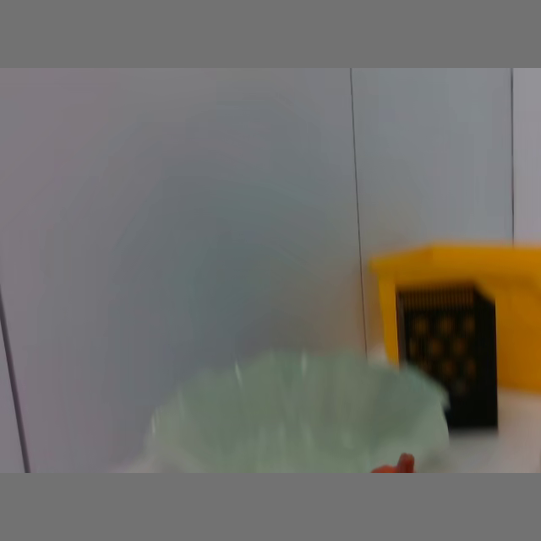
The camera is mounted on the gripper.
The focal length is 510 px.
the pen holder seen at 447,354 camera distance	43.2 cm
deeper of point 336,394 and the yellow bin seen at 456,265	The yellow bin seen at 456,265
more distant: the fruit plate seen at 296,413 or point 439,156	Point 439,156
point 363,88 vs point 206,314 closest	Point 206,314
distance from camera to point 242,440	43.0 cm
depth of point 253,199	50.7 cm
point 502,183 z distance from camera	84.3 cm
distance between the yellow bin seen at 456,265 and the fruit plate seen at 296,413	22.2 cm
